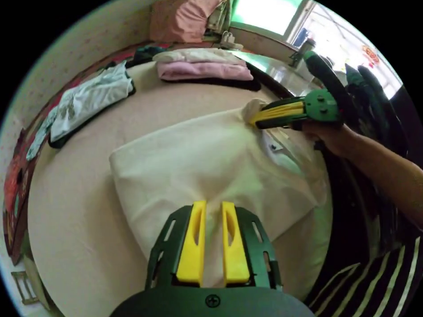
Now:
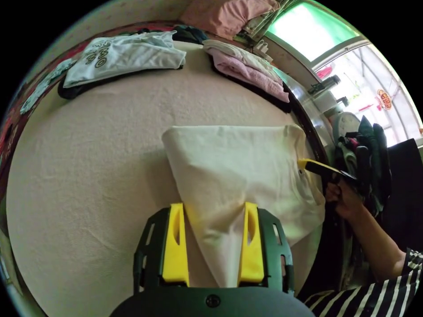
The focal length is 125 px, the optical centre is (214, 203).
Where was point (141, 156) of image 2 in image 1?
[103, 179]
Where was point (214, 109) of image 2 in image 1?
[160, 118]
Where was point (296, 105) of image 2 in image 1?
[265, 79]
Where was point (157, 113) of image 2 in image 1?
[113, 141]
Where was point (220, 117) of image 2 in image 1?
[166, 123]
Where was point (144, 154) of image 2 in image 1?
[105, 177]
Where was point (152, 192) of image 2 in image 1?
[111, 205]
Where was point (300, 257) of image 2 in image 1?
[298, 253]
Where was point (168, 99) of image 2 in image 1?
[122, 126]
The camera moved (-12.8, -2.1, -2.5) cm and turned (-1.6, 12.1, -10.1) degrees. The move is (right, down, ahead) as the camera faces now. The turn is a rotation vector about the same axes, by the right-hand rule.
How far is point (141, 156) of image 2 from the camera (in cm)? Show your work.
In image 1: (103, 179)
Lens distortion: too large to triangulate
Estimated depth ≈ 15.6 cm
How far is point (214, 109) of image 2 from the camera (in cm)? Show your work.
In image 1: (160, 118)
Lens distortion: too large to triangulate
Estimated depth ≈ 21.6 cm
